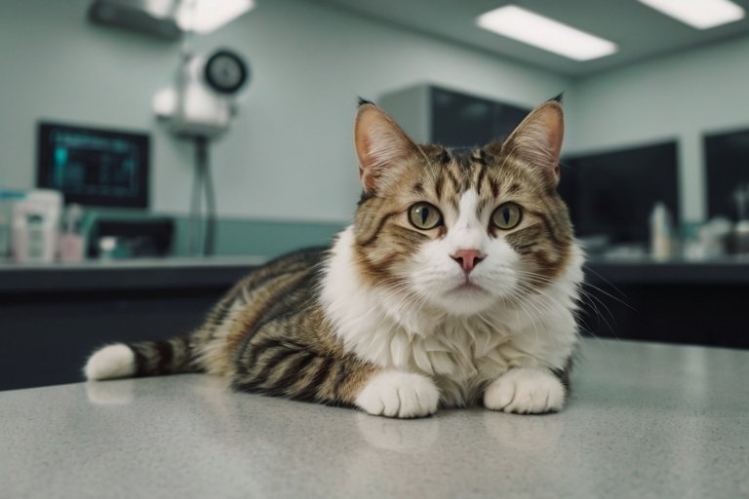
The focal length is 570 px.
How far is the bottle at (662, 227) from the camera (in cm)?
357.6
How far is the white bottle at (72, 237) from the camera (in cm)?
234.2
